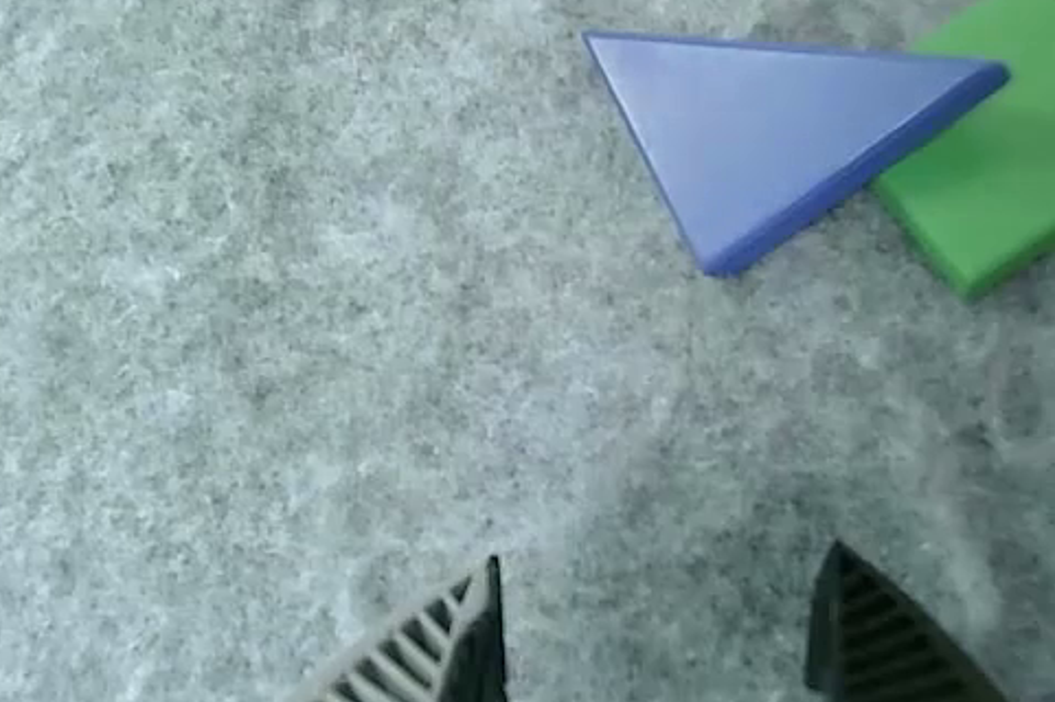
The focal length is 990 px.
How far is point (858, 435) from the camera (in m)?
0.147
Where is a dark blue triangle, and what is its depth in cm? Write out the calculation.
Pixel: (757, 137)
Edge pixels: (783, 241), (796, 46)
Apparent size = √((796 - 783)² + (241 - 46)²) = 195 px
Physical size ≈ 2.8 cm
Depth = focal length × physical size / apparent size = 990 × 2.8 / 195 = 14.2 cm
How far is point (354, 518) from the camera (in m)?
0.166
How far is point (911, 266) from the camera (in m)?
0.150
